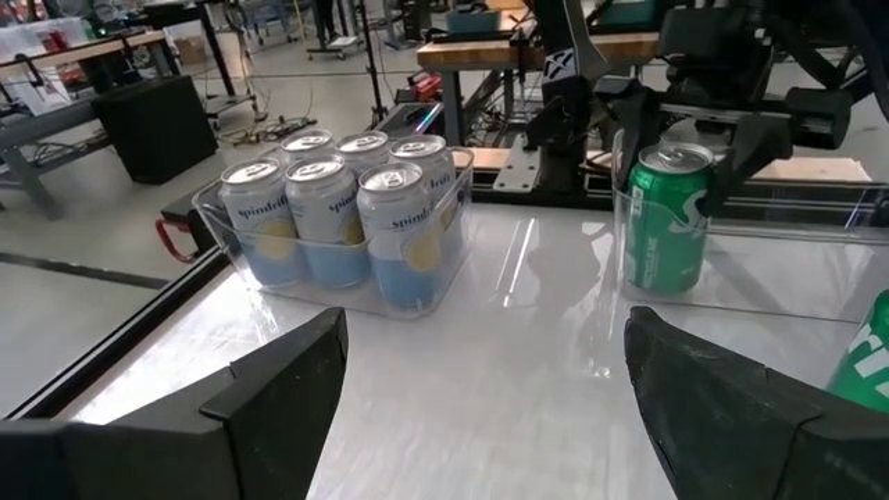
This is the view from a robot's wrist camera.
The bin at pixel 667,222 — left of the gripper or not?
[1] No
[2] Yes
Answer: 1
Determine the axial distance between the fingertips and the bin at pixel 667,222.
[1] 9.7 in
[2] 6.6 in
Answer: 1
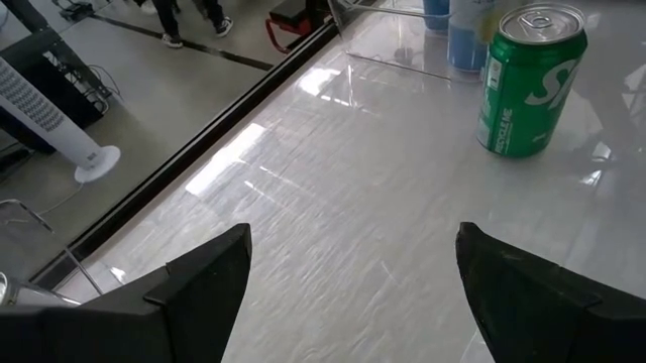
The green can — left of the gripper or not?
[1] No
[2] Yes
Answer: 1
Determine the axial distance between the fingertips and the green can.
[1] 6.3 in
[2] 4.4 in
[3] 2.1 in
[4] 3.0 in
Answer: 1
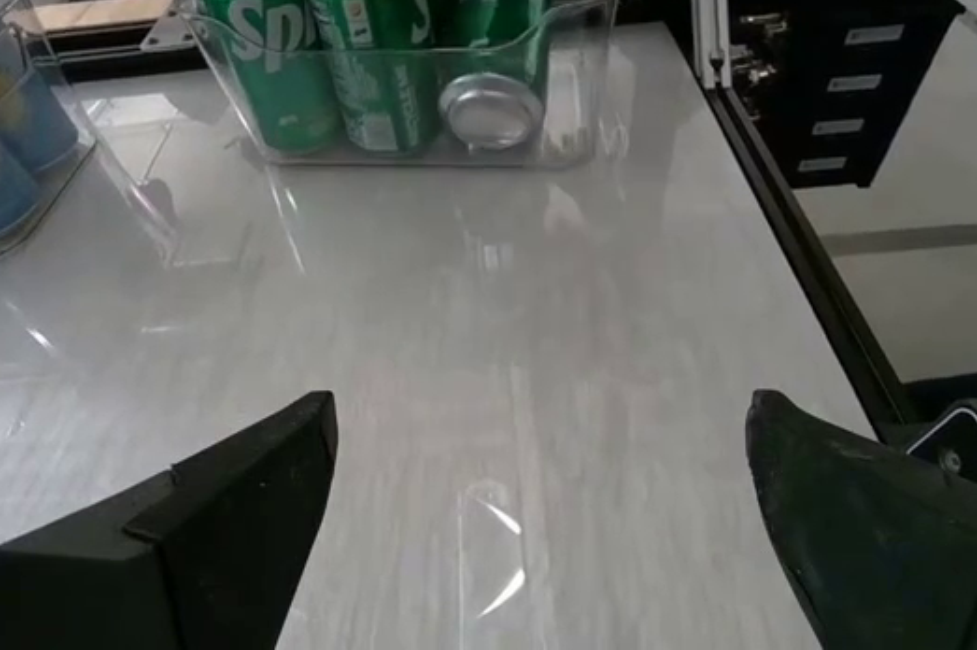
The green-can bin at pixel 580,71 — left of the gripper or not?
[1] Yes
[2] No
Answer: 2
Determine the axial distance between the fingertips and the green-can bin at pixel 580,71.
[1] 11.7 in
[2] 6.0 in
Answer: 1
